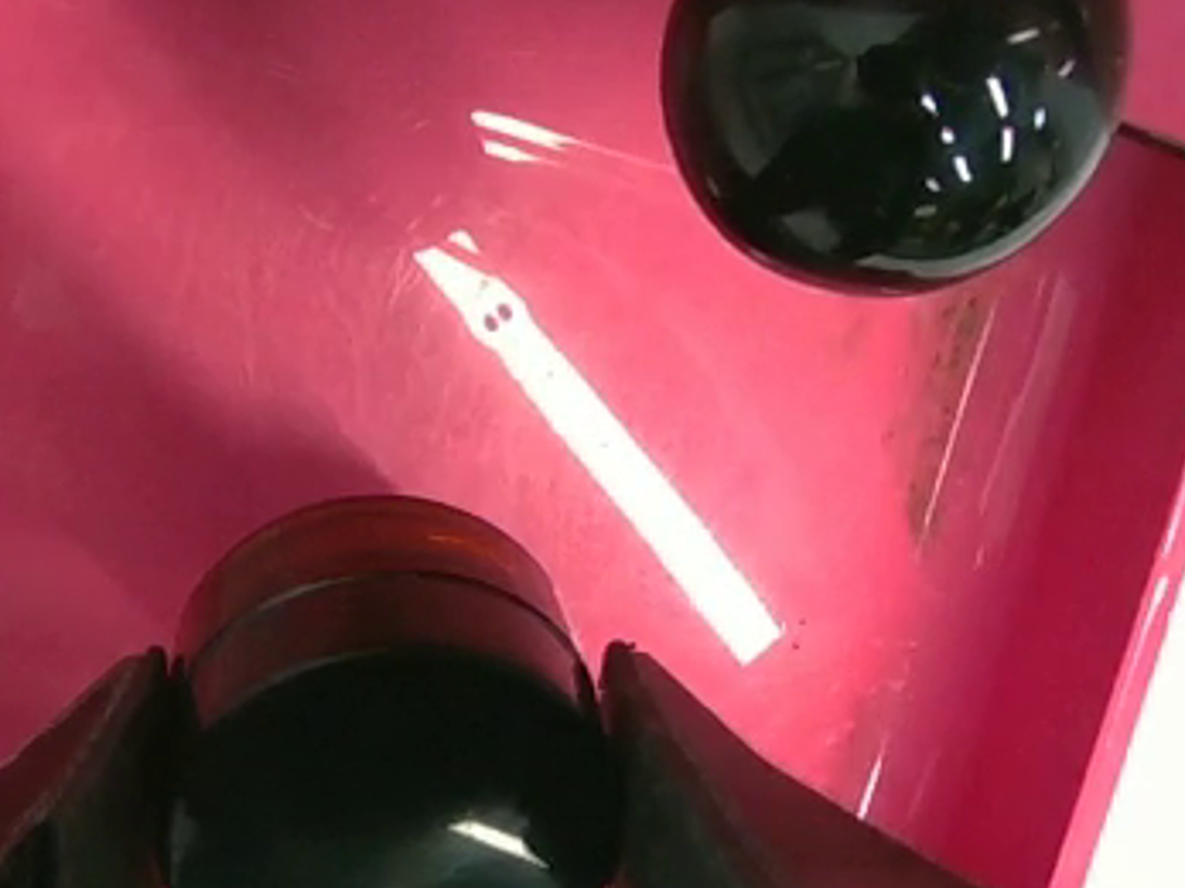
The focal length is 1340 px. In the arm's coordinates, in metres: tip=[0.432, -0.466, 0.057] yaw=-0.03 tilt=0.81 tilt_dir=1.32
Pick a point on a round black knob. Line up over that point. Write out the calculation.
Round black knob: pixel (893, 46)
Going straight down, the gripper lands at: (394, 688)
Gap right in the image ≈ 0.016 m
Gap up in the image ≈ 0.054 m
Image right, in the arm's axes = (cos(yaw), sin(yaw)) = (cos(-0.03), sin(-0.03)) = (1.000, -0.030)
Image up, in the arm's axes = (-sin(yaw), cos(yaw)) = (0.030, 1.000)
Move = gap right × image right + gap up × image up = 0.016 × (1.000, -0.030) + 0.054 × (0.030, 1.000) = (0.018, 0.054) m
Goal = tip + move = (0.432, -0.466) + (0.018, 0.054) = (0.450, -0.412) m
Distance to move = √(0.018² + 0.054²) = 0.057 m
Lined up already (within 0.02 m)? 0.057 ≥ 0.02, so no
